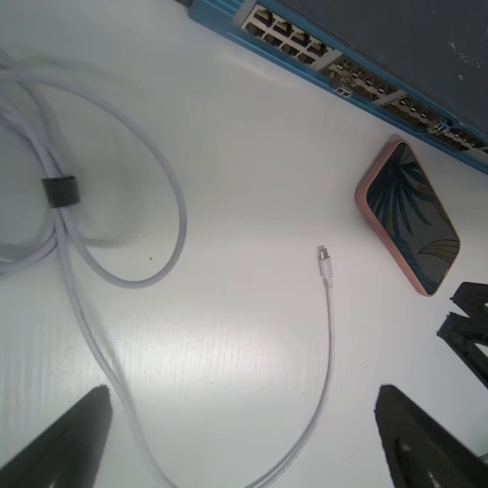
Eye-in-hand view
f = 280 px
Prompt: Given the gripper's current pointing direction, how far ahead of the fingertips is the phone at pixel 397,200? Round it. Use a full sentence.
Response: In the gripper's forward direction, the gap from the tips to the phone at pixel 397,200 measures 0.18 m.

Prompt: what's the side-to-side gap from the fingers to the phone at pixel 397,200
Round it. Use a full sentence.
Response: The TCP must translate sideways to align with the phone at pixel 397,200, by 0.14 m to the right.

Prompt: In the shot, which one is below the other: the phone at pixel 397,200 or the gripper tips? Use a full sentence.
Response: The gripper tips appear below the phone at pixel 397,200 in the shot.

